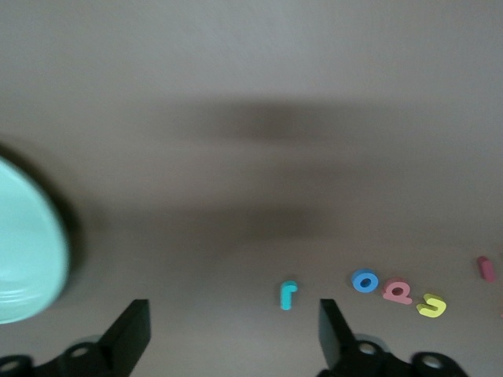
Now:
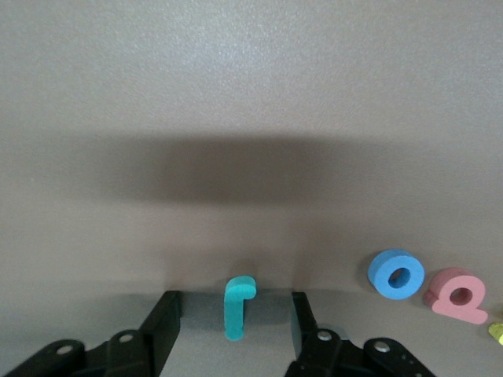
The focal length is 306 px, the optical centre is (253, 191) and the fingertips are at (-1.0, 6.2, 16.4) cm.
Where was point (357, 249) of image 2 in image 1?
[345, 268]
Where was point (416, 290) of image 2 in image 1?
[374, 288]
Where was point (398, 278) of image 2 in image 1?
[365, 283]
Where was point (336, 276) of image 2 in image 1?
[335, 281]
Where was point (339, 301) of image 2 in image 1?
[336, 294]
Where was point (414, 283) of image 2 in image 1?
[373, 285]
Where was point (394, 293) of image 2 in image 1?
[363, 289]
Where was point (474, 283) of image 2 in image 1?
[403, 285]
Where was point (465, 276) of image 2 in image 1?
[399, 282]
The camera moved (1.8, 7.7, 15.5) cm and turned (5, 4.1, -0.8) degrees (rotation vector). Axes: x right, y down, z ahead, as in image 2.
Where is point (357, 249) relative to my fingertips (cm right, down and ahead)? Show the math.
Same point in image 1: (345, 268)
Lens distortion: small
With the camera's turn undone = (345, 268) rotated by (-5, -4.1, 0.8) degrees = (322, 297)
Shift in y = 297 − 249 = 48 px
Pixels from centre = 297 − 191 = 106 px
Depth = (focal length × move down − pixels from centre × move ahead) / shift = (306 × 7.7 − 106 × 15.5) / 48 = (2356.2 − 1643) / 48 = 713.2 / 48 = 14.9 cm
Right of the camera = (x − centre x) × depth / focal length = (357 − 253) × 14.9 / 306 = 5.1 cm
Down from the camera = (y − centre y) × depth / focal length = (249 − 191) × 14.9 / 306 = 2.8 cm
From the fingertips = (right, down, depth) − fingertips = (5.1, 2.8, 14.9) − (-1.0, 6.2, 16.4) = (6.1, -3.4, -1.5) cm
Is that point where the fingertips would close? no
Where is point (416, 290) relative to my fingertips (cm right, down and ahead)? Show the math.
Same point in image 1: (374, 288)
Lens distortion: small
With the camera's turn undone = (374, 288) rotated by (-5, -4.1, 0.8) degrees = (351, 317)
Shift in x = 351 − 416 = -65 px
Pixels from centre = 351 − 253 = 98 px
Depth = (focal length × move right − pixels from centre × move ahead) / shift = (306 × 1.8 − 98 × 15.5) / (-65) = (550.8 − 1519) / (-65) = -968.2 / (-65) = 14.9 cm
Right of the camera = (x − centre x) × depth / focal length = (416 − 253) × 14.9 / 306 = 7.9 cm
Down from the camera = (y − centre y) × depth / focal length = (290 − 191) × 14.9 / 306 = 4.8 cm
From the fingertips = (right, down, depth) − fingertips = (7.9, 4.8, 14.9) − (-1.0, 6.2, 16.4) = (8.9, -1.4, -1.5) cm
Is that point where the fingertips would close? no
